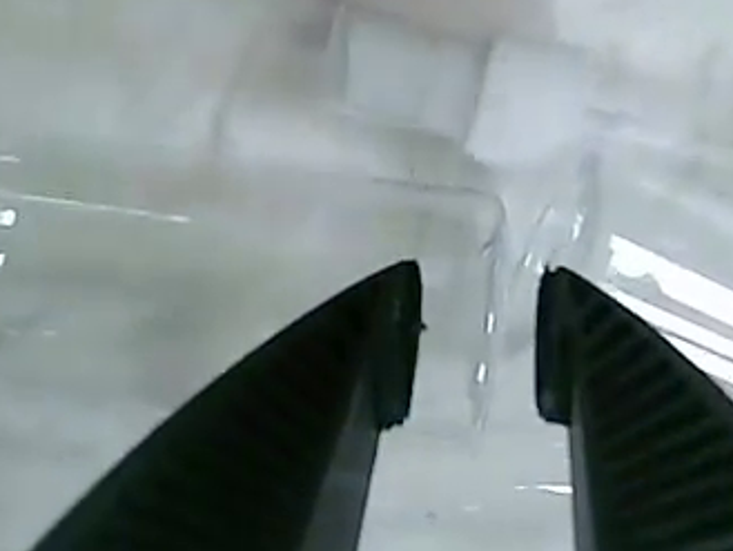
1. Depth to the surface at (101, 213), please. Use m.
About 0.193 m
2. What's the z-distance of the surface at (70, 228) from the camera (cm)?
About 19.3 cm
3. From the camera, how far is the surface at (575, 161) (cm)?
About 18.7 cm
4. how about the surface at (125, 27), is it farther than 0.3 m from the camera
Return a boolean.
False
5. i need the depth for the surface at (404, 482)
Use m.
About 0.203 m
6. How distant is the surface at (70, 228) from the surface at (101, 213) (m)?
About 0.006 m
